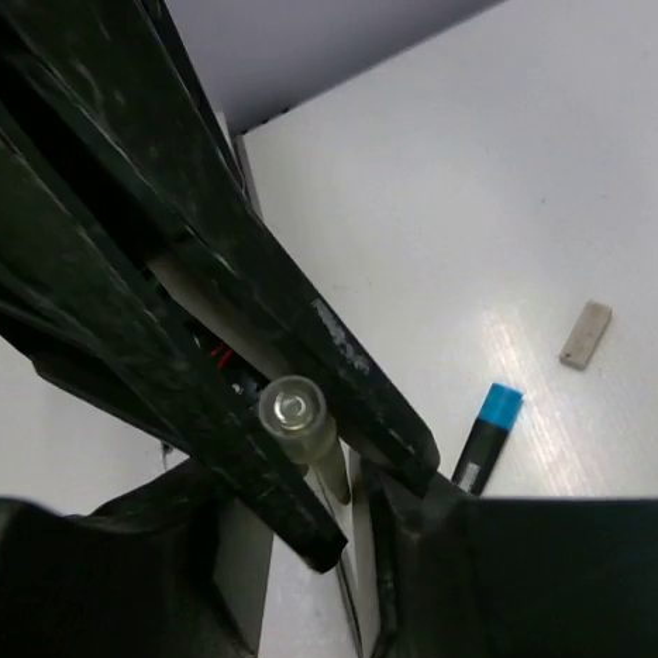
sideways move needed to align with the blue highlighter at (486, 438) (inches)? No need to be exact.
5 inches to the right or so.
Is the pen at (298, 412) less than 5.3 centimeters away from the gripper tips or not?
no
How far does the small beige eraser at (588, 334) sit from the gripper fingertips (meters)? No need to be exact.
I'd put it at 0.35 meters.
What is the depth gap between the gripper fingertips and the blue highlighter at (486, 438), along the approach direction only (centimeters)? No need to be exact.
Something like 13 centimeters.
